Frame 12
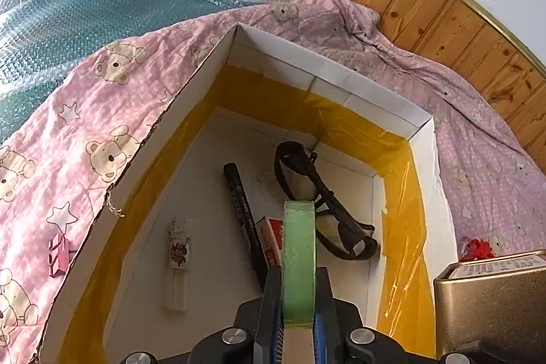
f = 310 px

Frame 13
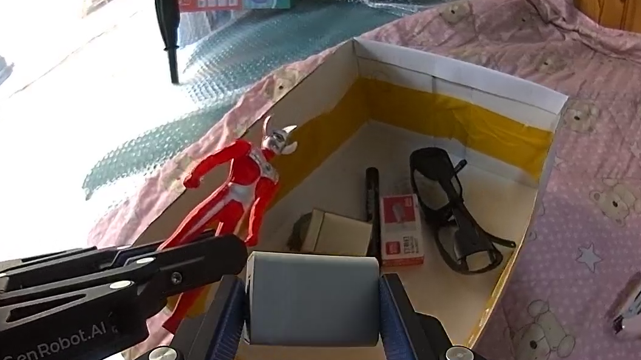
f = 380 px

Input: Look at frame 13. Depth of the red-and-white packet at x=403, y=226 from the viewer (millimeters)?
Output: It's 330 millimeters away.
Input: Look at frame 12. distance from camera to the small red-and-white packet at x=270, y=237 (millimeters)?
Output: I'd estimate 261 millimeters.
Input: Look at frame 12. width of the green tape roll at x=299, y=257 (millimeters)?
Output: I'd put it at 11 millimeters.
